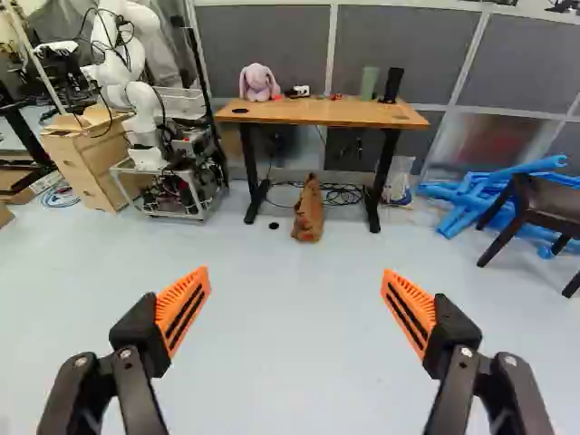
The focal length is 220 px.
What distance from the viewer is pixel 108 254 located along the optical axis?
1319mm

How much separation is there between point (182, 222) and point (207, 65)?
1.10 meters

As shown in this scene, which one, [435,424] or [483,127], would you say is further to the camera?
[483,127]

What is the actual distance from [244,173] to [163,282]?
115.2cm

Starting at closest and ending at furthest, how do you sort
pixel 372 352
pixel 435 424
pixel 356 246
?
pixel 435 424 → pixel 372 352 → pixel 356 246

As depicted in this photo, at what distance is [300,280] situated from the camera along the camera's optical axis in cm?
119.0

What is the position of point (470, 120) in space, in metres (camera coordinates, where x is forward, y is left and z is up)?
(1.569, -1.271, 0.775)

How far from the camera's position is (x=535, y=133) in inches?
62.06

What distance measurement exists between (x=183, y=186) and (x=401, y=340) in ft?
4.96

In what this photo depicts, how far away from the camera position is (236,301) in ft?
3.57

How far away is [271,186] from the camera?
194.2 cm

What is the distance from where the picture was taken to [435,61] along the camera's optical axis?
4.469 ft

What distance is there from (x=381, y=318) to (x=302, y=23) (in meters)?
1.74

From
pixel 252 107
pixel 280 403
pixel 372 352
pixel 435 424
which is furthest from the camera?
pixel 252 107

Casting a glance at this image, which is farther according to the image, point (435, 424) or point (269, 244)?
point (269, 244)

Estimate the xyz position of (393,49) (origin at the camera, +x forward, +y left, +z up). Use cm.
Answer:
(134.2, -60.2, 111.4)

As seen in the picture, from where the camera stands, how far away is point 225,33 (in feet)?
4.42

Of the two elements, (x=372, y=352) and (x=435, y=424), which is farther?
(x=372, y=352)

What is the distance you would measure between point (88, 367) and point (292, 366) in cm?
92.8

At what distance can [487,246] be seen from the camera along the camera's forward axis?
4.612 ft

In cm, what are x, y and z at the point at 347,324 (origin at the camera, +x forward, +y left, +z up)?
(100.7, -23.1, -46.1)

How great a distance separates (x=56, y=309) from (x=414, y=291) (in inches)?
63.37

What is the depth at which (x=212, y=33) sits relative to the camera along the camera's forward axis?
1.35m
